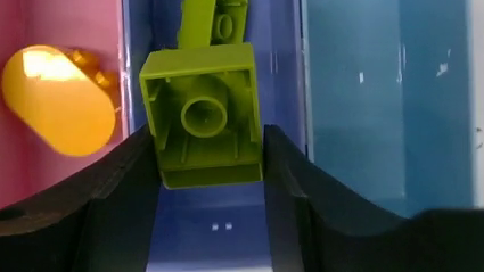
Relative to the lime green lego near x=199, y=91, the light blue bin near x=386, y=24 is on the right in the image.
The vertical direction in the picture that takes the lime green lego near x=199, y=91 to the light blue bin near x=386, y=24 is up.
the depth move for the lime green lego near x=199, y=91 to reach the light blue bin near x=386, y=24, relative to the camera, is farther
